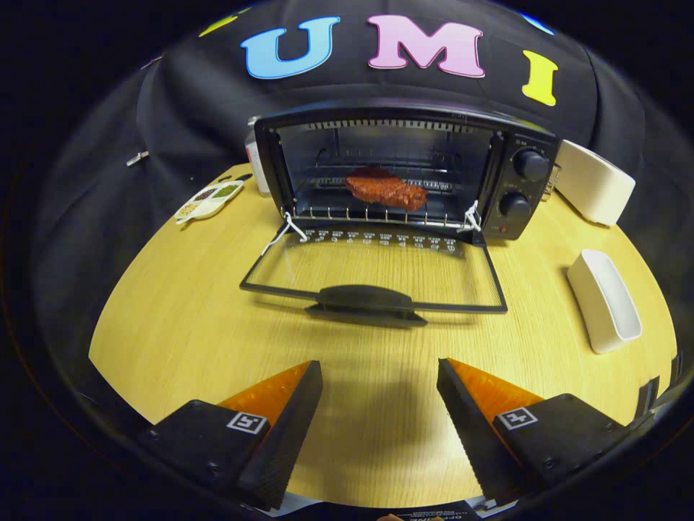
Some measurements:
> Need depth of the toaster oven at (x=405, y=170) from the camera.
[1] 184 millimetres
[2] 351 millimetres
2
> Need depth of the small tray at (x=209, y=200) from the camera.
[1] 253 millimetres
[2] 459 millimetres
2
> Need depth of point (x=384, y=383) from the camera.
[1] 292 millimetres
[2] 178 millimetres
2
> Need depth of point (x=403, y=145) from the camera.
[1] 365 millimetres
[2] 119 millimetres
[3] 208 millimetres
1
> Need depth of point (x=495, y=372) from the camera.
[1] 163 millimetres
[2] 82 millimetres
1
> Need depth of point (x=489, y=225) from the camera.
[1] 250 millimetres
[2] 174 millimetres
1
